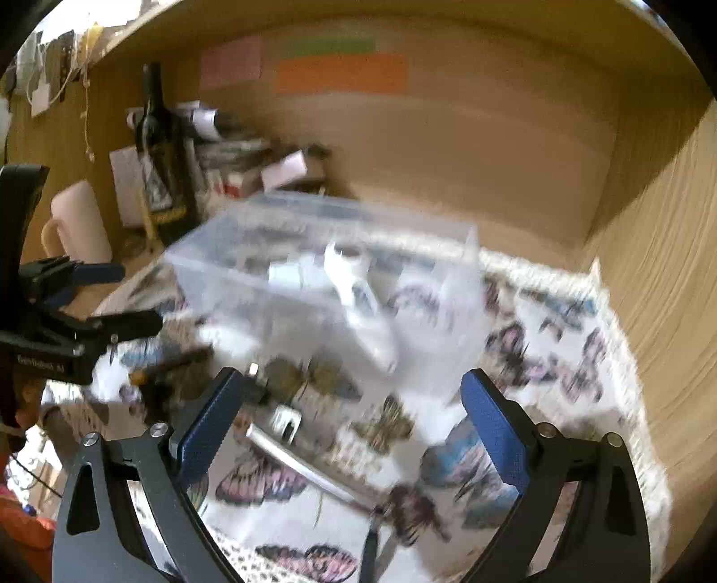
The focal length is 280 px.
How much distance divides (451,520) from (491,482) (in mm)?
39

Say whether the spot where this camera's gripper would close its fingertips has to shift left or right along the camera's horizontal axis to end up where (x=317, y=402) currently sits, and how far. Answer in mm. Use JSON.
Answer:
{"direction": "left", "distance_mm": 26}

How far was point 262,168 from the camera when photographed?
35.7 cm

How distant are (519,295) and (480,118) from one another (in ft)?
0.780

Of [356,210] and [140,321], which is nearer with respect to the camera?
[140,321]

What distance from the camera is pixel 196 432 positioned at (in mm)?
67

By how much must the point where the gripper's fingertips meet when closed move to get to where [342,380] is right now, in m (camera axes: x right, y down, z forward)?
(-0.008, 0.026, 0.075)

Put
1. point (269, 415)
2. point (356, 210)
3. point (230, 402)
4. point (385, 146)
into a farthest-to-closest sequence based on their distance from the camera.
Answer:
1. point (385, 146)
2. point (356, 210)
3. point (269, 415)
4. point (230, 402)

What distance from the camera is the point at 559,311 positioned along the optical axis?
0.884ft

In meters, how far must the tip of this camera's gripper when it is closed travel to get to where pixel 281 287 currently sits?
0.077

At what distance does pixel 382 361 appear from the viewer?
185 millimetres

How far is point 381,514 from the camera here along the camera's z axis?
12.9 cm

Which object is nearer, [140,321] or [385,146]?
[140,321]

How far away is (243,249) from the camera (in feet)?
1.111

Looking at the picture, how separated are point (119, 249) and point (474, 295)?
1.782ft

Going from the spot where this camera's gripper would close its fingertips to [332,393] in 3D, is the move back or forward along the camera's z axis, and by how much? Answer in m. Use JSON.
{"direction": "forward", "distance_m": 0.067}

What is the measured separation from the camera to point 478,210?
1.191 feet

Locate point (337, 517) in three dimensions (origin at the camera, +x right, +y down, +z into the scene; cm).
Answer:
(-0.9, 13.0, 12.6)

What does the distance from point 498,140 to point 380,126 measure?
166mm

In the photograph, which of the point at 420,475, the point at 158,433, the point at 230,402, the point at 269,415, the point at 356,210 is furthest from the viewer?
the point at 356,210

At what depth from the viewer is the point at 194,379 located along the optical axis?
19.2cm

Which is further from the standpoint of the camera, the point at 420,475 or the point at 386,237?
the point at 386,237

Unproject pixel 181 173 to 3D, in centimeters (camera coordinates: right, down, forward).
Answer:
(-23.9, -17.4, 30.6)

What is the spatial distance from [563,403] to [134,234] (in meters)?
0.673

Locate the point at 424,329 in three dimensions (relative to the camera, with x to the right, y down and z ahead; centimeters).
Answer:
(4.0, 1.8, 15.0)

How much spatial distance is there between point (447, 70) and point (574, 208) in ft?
0.870

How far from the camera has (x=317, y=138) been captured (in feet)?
1.233
